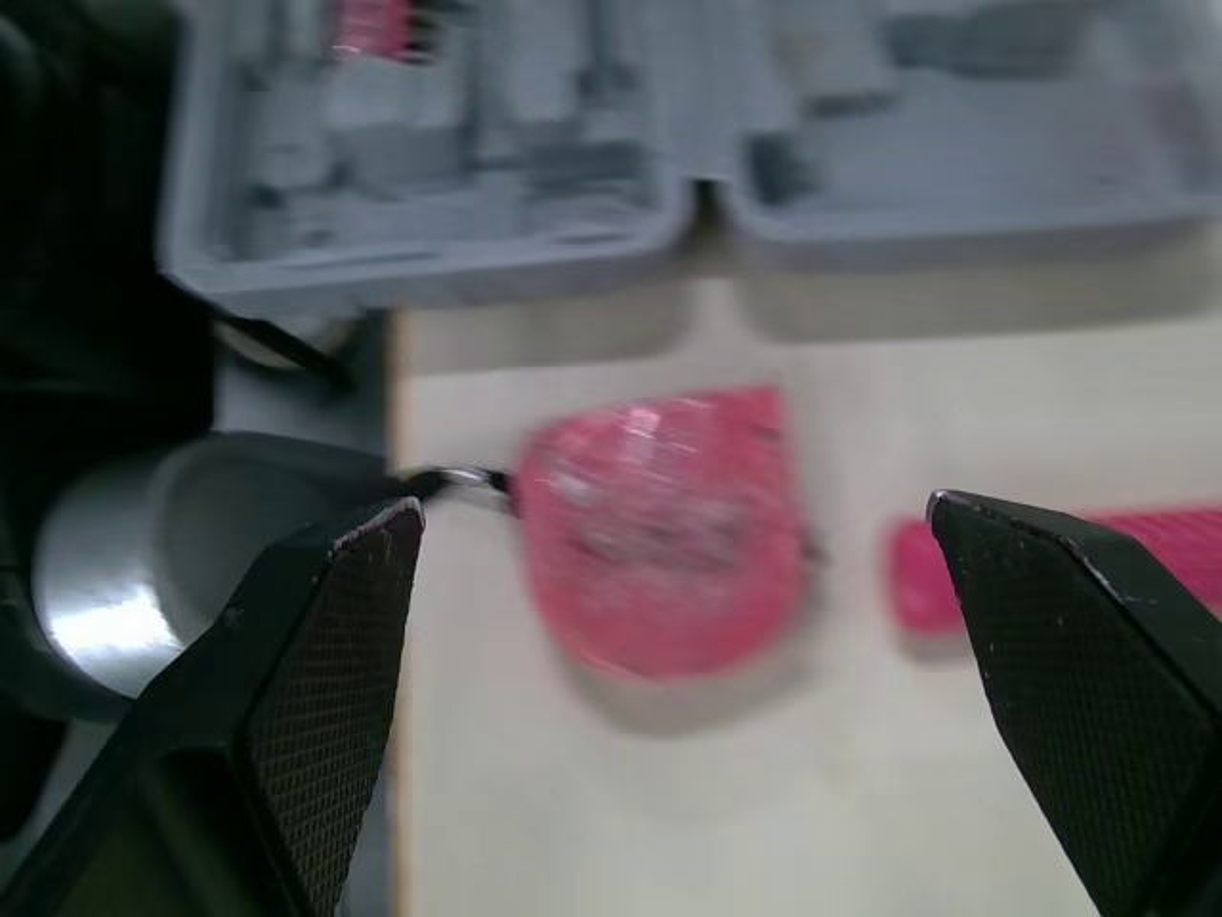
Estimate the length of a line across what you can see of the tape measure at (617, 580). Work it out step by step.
Real span ≈ 5.5 cm
Edges: (588, 411), (634, 677)
Span in pixels = √((634 - 588)² + (677 - 411)²) = 270 px
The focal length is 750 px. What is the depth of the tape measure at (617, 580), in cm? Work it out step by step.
Depth = focal length × real span / span in pixels = 750 × 5.5 / 270 = 15.3 cm
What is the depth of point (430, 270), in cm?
16.5
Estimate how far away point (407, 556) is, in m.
0.095
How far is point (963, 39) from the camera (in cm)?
19.0
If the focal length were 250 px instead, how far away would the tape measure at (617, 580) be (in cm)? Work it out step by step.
Depth = focal length × real span / span in pixels = 250 × 5.5 / 270 = 5.1 cm
